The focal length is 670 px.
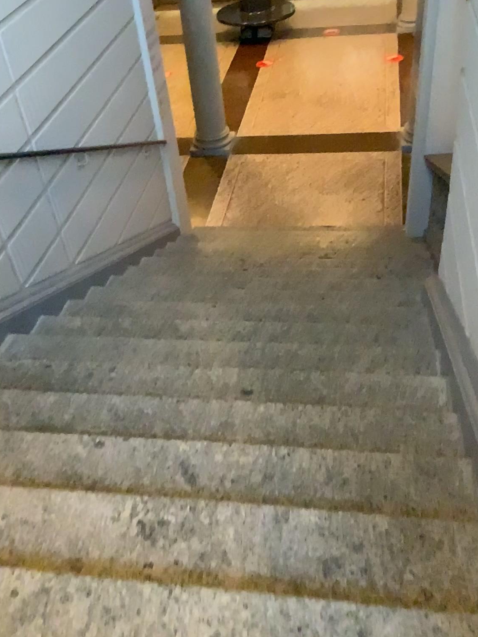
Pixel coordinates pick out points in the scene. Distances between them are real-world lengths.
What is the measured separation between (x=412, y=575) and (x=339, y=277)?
3.08 meters

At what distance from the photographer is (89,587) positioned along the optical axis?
1.59 metres

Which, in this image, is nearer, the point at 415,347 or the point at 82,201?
the point at 415,347

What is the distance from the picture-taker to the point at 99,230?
4.82 meters

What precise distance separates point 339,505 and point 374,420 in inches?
25.1

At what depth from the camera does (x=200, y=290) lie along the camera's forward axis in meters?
4.45

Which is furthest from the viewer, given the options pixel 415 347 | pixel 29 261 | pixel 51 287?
pixel 51 287

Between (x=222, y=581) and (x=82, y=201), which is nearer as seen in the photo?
(x=222, y=581)

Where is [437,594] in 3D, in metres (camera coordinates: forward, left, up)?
(1.62, -0.48, -0.67)

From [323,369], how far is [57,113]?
94.2 inches

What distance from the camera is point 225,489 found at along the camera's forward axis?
2079 mm

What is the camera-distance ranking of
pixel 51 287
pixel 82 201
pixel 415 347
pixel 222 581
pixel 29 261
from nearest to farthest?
pixel 222 581, pixel 415 347, pixel 29 261, pixel 51 287, pixel 82 201

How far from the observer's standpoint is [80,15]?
440 cm

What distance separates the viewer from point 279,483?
6.90 feet

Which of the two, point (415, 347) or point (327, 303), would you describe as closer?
point (415, 347)

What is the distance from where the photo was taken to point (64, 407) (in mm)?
2710

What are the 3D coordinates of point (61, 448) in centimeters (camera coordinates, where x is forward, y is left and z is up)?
(237, 63, -46)

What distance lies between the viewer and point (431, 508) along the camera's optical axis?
1914 millimetres

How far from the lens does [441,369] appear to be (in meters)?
3.02

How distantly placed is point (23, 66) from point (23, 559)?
2831 mm

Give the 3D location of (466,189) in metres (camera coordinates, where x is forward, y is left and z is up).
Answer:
(2.72, -0.92, 0.52)

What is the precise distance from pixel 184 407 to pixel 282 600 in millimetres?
1210

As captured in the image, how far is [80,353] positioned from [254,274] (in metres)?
1.82
